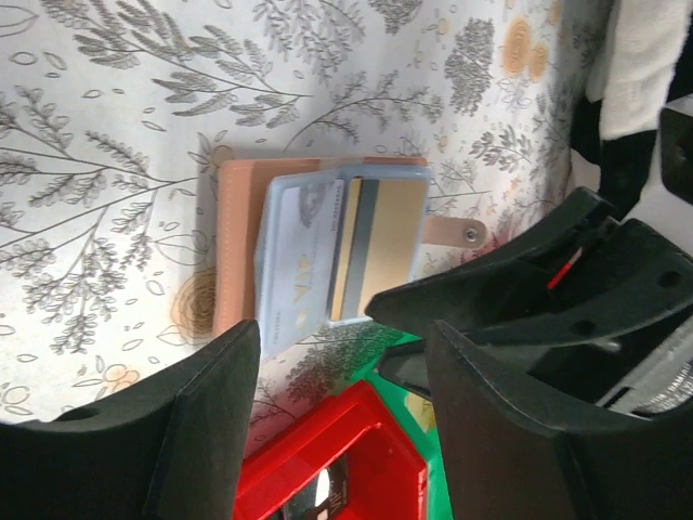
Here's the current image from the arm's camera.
How much larger is the depth of the spot at pixel (682, 108) than that of the spot at pixel (205, 460)?

9.2cm

What distance separates the spot at pixel (188, 122) from the camera?

19.2cm

checking depth order, the spot at pixel (339, 204) or the spot at pixel (50, 273) nearer the camera?

the spot at pixel (50, 273)

